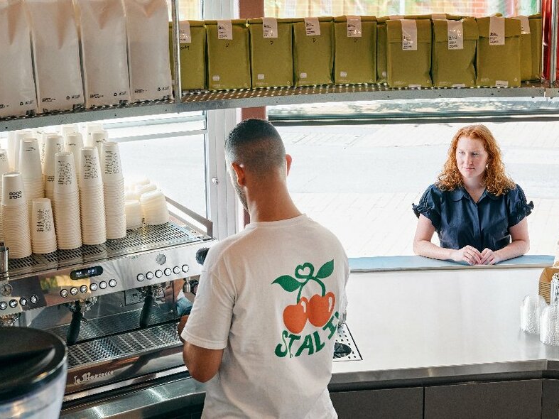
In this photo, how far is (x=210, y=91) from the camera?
283 centimetres

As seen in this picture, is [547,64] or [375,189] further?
[375,189]

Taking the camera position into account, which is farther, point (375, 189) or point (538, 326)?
point (375, 189)

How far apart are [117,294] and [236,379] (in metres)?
0.59

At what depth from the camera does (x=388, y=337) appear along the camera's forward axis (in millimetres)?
2770

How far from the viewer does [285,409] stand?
7.06ft

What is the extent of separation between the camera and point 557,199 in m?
7.68

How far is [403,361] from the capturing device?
8.48 feet

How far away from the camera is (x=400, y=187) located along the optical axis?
781 centimetres

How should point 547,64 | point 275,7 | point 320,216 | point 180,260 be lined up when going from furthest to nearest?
point 320,216 → point 275,7 → point 547,64 → point 180,260

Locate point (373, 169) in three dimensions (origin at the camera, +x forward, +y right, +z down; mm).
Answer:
(7491, 900, -385)

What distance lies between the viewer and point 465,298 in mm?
3120

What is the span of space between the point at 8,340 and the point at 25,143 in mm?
1401

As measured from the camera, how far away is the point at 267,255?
201cm

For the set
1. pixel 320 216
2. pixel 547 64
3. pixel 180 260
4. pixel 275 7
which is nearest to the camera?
pixel 180 260

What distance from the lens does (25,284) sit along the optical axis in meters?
2.25

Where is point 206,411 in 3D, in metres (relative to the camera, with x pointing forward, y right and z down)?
(2.24, -0.21, 0.58)

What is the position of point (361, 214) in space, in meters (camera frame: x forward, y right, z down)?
(7.24, 0.76, 0.04)

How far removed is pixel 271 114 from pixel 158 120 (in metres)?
0.60

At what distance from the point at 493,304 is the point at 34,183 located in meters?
1.78

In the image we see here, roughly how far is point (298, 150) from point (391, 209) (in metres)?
1.37

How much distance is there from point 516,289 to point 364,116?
1375 mm

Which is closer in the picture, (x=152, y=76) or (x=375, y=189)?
(x=152, y=76)
